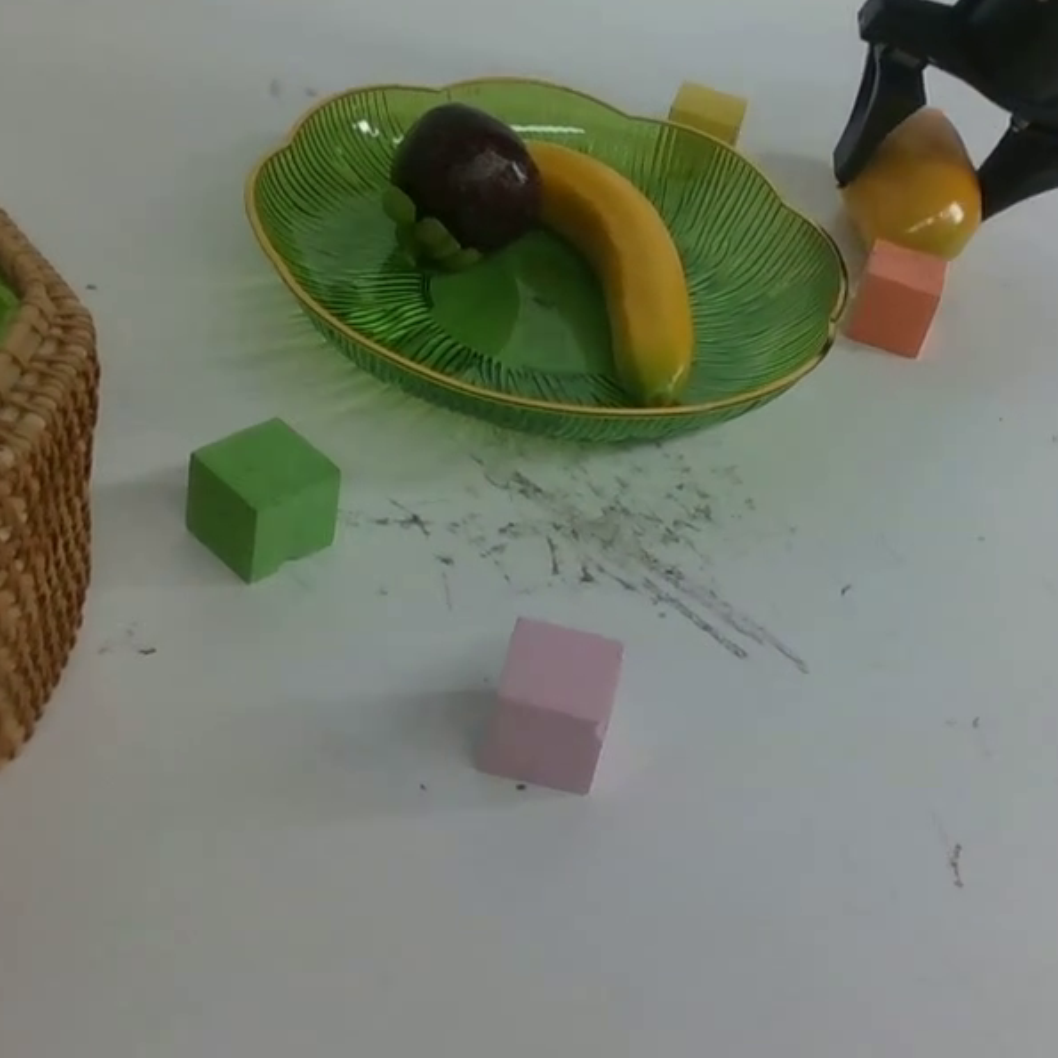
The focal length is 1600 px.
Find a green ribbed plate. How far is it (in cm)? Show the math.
Pixel: (488, 340)
Endpoints: (258, 166), (824, 352)
Apparent size = √((824 - 258)² + (352 - 166)²) = 596 px
Physical size ≈ 24.8 cm
Distance = focal length · physical size / apparent size = 1600 · 24.8 / 596 = 66.6 cm
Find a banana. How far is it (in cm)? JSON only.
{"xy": [598, 210], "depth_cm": 68.4}
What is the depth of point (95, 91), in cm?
76.5
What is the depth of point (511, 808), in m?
0.49
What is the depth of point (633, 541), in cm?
61.0
